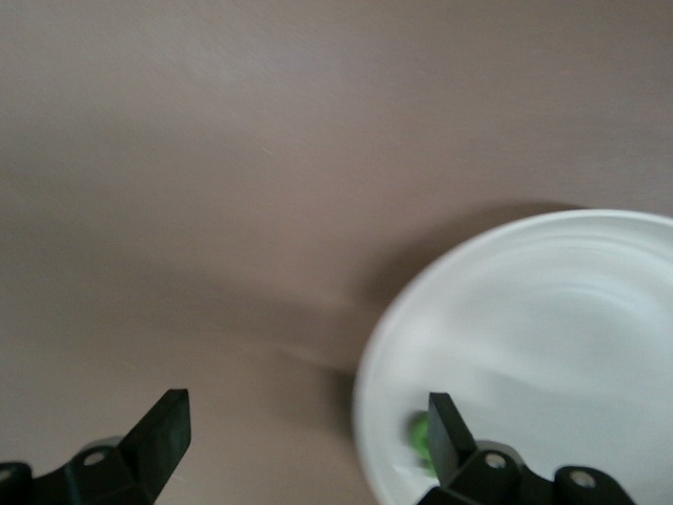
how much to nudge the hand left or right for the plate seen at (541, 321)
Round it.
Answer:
Right 11 cm
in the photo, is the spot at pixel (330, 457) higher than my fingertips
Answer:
No
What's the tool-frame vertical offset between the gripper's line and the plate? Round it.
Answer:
Up 2 cm
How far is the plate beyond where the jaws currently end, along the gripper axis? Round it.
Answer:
Approx. 3 cm
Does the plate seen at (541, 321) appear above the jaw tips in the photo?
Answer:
Yes
